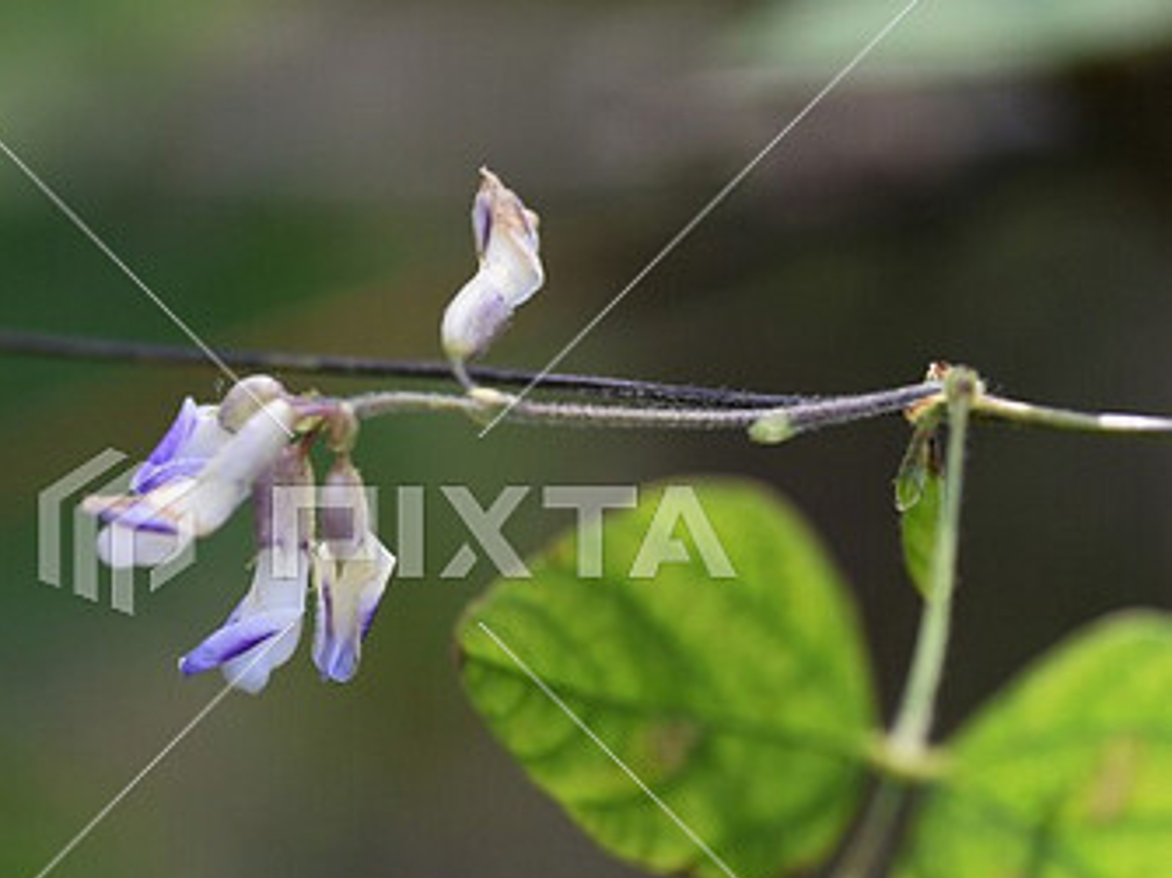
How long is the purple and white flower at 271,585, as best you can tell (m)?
0.017 m
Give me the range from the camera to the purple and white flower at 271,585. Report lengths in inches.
9.8 in
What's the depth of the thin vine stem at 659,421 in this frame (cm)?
23.5 cm
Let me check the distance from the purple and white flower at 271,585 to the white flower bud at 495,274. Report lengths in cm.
2.8 cm
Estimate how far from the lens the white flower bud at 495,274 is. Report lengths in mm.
254 mm
